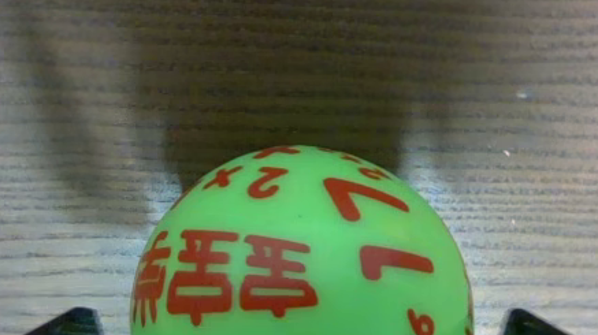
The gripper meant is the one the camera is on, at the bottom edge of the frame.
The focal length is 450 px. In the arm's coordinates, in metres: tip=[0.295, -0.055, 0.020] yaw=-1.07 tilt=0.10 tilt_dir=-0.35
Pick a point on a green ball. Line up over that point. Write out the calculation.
Green ball: pixel (303, 285)
Going straight down, the gripper lands at: (280, 250)
Gap right in the picture ≈ 0.000 m
Gap up in the picture ≈ 0.030 m, after correcting for the viewing angle (in raw pixels, the point is below the landing spot)
Picture right, in the arm's axes = (cos(yaw), sin(yaw)) = (cos(-1.07), sin(-1.07)) = (0.480, -0.877)
Picture up, in the arm's axes = (-sin(yaw), cos(yaw)) = (0.877, 0.480)
Move = gap right × picture right + gap up × picture up = 0.000 × (0.480, -0.877) + 0.030 × (0.877, 0.480) = (0.026, 0.014) m
New position = tip + move = (0.295, -0.055) + (0.026, 0.014) = (0.321, -0.041) m
Distance to move = √(0.026² + 0.014²) = 0.030 m
Already lined up (within 0.02 m)? 0.030 ≥ 0.02, so no
